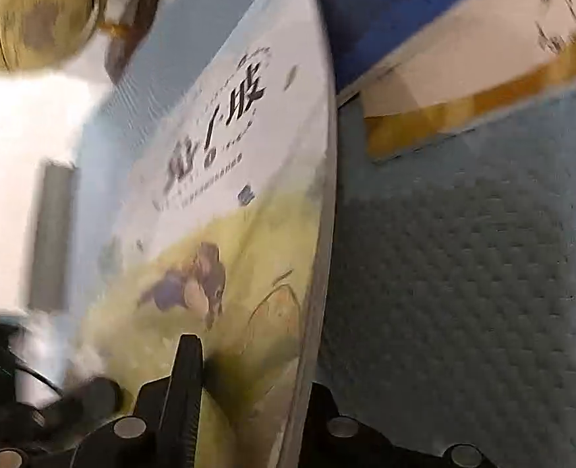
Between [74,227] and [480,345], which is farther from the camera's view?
[74,227]

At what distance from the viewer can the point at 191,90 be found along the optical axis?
233mm

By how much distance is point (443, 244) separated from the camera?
0.112 m

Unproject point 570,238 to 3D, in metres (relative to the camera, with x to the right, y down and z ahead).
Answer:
(0.071, 0.000, 0.084)

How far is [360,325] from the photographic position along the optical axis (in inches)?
5.13

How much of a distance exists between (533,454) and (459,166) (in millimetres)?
81

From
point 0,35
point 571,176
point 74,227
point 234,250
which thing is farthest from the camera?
point 74,227

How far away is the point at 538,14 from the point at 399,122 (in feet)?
0.198

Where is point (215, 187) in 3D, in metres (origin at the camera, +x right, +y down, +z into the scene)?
(-0.029, -0.019, 0.164)

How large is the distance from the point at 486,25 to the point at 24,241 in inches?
73.68

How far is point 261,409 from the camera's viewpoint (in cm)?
8.9

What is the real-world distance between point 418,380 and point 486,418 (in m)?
0.025

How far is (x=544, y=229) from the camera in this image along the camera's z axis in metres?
0.089

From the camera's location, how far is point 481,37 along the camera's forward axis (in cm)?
10.5

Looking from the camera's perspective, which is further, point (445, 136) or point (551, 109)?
point (445, 136)

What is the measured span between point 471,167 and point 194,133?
0.142m

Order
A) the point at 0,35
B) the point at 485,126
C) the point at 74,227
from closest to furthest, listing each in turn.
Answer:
the point at 485,126
the point at 0,35
the point at 74,227

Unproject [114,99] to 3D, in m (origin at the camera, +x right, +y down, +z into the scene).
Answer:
(-0.200, -0.161, 0.432)

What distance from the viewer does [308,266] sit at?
9.7cm

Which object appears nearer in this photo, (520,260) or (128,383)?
(520,260)

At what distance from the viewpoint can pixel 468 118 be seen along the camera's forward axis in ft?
0.358

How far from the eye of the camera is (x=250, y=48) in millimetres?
180

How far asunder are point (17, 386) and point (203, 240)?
0.176 m
